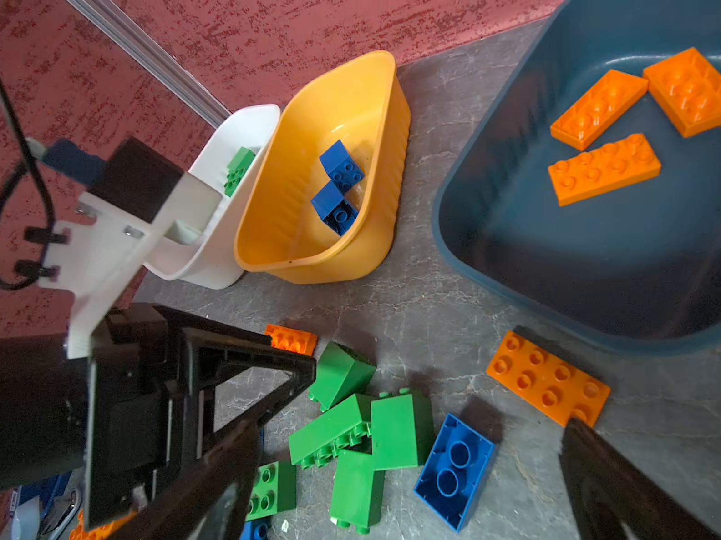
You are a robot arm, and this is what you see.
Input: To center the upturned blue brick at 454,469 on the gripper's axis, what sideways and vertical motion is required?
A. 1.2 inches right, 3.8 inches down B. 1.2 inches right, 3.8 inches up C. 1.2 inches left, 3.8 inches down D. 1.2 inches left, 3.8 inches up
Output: A
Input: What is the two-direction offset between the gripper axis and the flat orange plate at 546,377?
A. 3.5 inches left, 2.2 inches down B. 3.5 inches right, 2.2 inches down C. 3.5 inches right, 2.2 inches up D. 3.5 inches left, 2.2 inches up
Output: B
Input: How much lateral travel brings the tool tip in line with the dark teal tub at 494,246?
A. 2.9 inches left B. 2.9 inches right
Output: B
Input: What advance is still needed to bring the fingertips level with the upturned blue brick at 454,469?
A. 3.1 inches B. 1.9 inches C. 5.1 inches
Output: B
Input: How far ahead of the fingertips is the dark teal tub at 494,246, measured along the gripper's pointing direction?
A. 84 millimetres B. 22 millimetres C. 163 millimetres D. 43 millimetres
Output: C
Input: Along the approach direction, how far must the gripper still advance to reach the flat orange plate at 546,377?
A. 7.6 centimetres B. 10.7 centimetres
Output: A
